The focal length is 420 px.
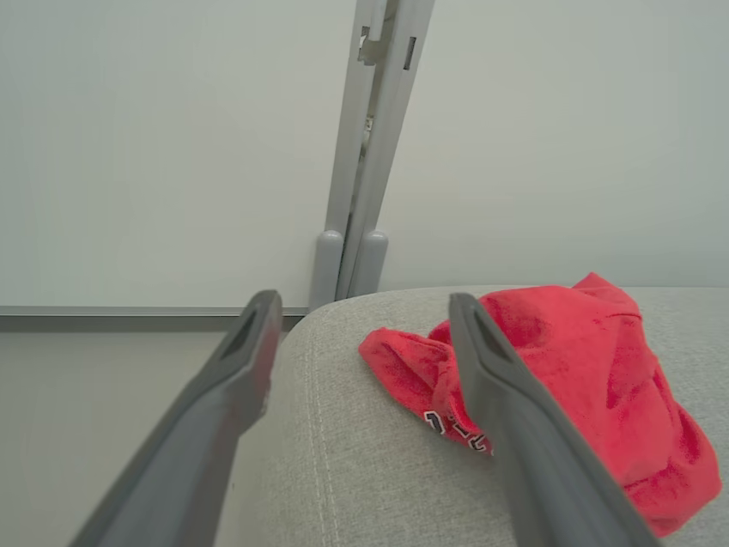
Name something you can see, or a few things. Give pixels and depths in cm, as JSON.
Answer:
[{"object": "T-shirt", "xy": [573, 365], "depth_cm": 19.9}]

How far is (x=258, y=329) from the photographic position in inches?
3.71

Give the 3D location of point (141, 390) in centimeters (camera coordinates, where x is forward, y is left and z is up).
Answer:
(61.6, 33.3, -17.5)

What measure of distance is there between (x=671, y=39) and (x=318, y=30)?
1.454ft

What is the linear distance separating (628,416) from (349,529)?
0.158m

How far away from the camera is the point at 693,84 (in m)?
0.574

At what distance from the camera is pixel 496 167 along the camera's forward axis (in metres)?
0.605

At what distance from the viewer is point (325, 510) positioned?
245mm

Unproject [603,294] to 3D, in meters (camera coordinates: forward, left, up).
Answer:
(0.238, -0.132, -0.011)

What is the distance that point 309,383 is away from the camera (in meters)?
0.313

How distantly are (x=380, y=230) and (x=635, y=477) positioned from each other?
18.64 inches

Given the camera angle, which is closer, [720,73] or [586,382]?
[586,382]

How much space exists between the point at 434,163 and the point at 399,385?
388mm

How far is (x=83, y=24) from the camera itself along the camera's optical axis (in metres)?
0.400

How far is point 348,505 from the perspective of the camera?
0.795 ft

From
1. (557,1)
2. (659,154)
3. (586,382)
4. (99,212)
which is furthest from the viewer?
(659,154)

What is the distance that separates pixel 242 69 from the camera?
46.0 centimetres

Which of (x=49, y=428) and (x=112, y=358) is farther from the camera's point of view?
(x=112, y=358)
